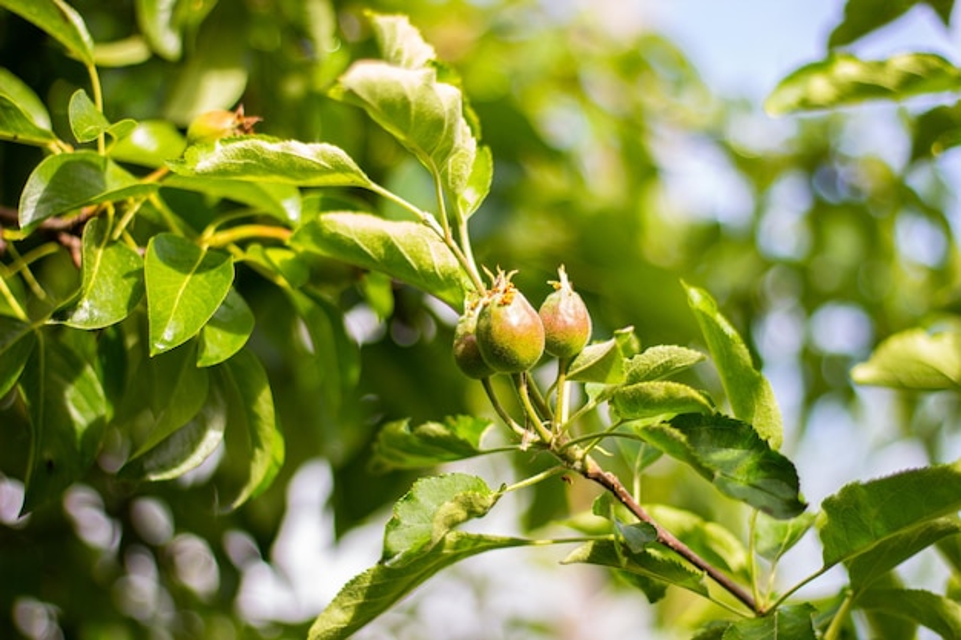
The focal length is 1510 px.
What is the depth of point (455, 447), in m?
0.496
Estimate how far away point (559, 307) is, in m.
0.457
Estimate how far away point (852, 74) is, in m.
0.593
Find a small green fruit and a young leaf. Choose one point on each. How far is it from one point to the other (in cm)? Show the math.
Small green fruit: pixel (508, 329), depth ≈ 43.4 cm
Young leaf: pixel (272, 163), depth ≈ 47.1 cm
Gap in the image plane ≈ 9.0 cm
Depth gap = 47.1 − 43.4 = 3.7 cm
Total distance = √(gap in the image plane² + depth gap²) = √(9.0² + 3.7²) = 9.7 cm
